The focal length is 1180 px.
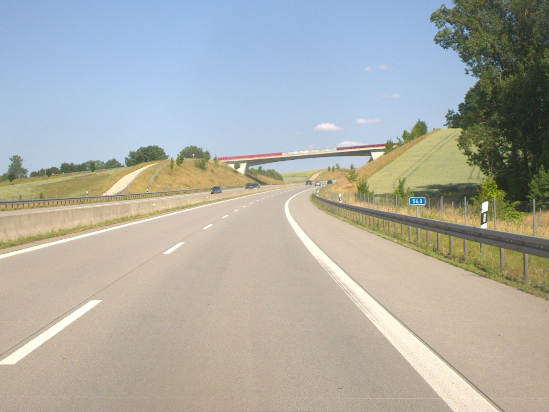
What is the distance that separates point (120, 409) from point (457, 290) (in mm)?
10451

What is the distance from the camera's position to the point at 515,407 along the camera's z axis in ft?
27.5

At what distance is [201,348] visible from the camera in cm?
1131

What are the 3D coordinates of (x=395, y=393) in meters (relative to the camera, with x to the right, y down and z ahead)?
(0.92, 1.42, 8.96)

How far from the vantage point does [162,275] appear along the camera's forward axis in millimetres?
21059

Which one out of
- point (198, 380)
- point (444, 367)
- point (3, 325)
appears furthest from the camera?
point (3, 325)

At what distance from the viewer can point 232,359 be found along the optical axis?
1057cm

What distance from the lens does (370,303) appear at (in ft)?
52.1

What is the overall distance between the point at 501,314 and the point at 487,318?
21.8 inches

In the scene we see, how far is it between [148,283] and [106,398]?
10576mm

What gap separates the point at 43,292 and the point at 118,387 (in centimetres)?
866

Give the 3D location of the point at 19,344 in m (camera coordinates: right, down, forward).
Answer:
(-2.50, 1.35, 11.50)

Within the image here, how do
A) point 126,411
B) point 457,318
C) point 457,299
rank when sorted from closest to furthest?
point 126,411
point 457,318
point 457,299

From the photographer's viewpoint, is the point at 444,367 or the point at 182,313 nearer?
the point at 444,367

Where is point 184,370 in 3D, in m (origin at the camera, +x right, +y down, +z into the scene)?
(-0.77, 1.39, 10.03)

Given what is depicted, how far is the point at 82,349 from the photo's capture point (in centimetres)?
1121

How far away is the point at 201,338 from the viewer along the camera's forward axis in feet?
39.6

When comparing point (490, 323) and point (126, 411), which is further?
point (490, 323)

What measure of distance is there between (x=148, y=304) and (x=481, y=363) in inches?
242

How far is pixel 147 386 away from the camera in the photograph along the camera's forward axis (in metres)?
9.13

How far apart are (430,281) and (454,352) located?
28.2ft

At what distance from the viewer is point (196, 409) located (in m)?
8.21

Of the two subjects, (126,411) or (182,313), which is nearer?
(126,411)
